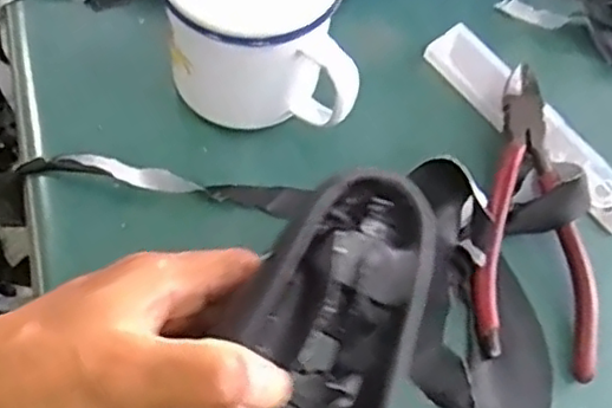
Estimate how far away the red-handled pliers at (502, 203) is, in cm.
36.1
